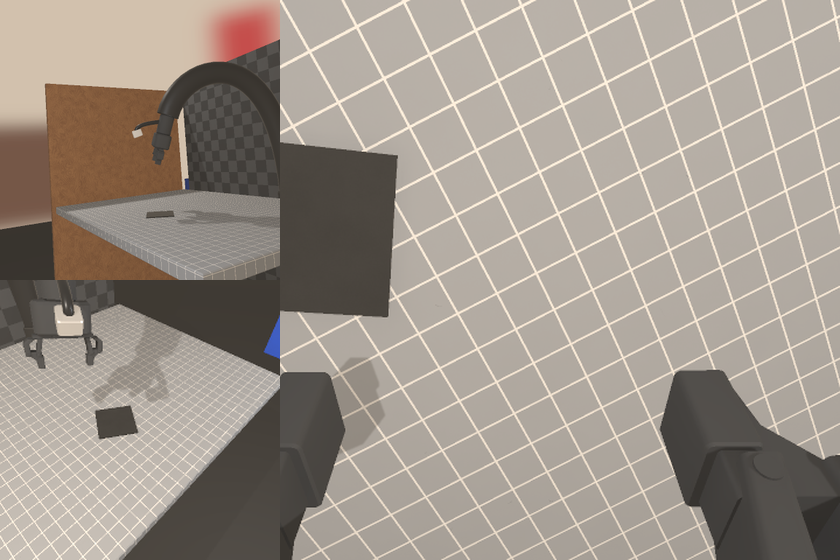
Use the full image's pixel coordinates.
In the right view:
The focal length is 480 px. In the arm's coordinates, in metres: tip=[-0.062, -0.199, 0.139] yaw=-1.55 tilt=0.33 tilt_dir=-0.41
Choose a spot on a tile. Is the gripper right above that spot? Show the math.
Tile: pixel (302, 227)
Spot straight below the gripper: (457, 240)
Error right in the picture ≈ -0.077 m
Error up in the picture ≈ 0.011 m
Picture right, in the arm's axes = (cos(yaw), sin(yaw)) = (cos(-1.55), sin(-1.55)) = (0.021, -1.000)
Picture up, in the arm's axes = (-sin(yaw), cos(yaw)) = (1.000, 0.021)
Move = error right · picture right + error up · picture up = -0.077 · (0.021, -1.000) + 0.011 · (1.000, 0.021) = (0.009, 0.077) m
New position = tip + move = (-0.062, -0.199) + (0.009, 0.077) = (-0.053, -0.122) m
Length of the move = √(0.009² + 0.077²) = 0.078 m
Lined up (within 0.02 m)? 0.078 ≥ 0.02, so no
